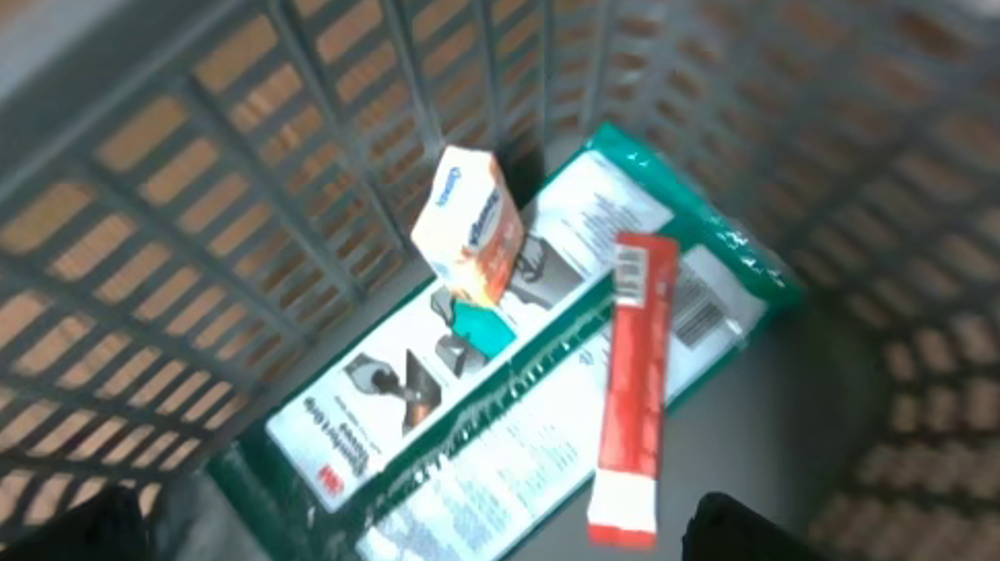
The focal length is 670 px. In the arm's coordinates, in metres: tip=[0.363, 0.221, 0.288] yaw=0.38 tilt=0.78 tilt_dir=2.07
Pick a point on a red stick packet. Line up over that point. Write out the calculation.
Red stick packet: pixel (621, 510)
Where the gripper would land: (469, 516)
Gap right in the image ≈ 0.073 m
Gap up in the image ≈ 0.003 m
Image right, in the arm's axes = (cos(yaw), sin(yaw)) = (cos(0.38), sin(0.38)) = (0.929, 0.371)
Image up, in the arm's axes = (-sin(yaw), cos(yaw)) = (-0.371, 0.929)
Move = gap right * image right + gap up * image up = 0.073 * (0.929, 0.371) + 0.003 * (-0.371, 0.929) = (0.067, 0.030) m
Goal = tip + move = (0.363, 0.221) + (0.067, 0.030) = (0.430, 0.251) m
Distance to move = sqrt(0.067^2 + 0.030^2) = 0.073 m
Lined up before moving (within 0.02 m)? 0.073 >= 0.02, so no
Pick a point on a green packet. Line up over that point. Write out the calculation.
Green packet: pixel (405, 469)
Where the gripper would land: (469, 516)
Gap right in the image ≈ -0.033 m
Gap up in the image ≈ 0.023 m
Image right, in the arm's axes = (cos(yaw), sin(yaw)) = (cos(0.38), sin(0.38)) = (0.929, 0.371)
Image up, in the arm's axes = (-sin(yaw), cos(yaw)) = (-0.371, 0.929)
Move = gap right * image right + gap up * image up = -0.033 * (0.929, 0.371) + 0.023 * (-0.371, 0.929) = (-0.039, 0.009) m
Goal = tip + move = (0.363, 0.221) + (-0.039, 0.009) = (0.324, 0.230) m
Distance to move = sqrt((-0.039)^2 + 0.009^2) = 0.040 m
Lined up before moving (within 0.02 m)? 0.040 >= 0.02, so no
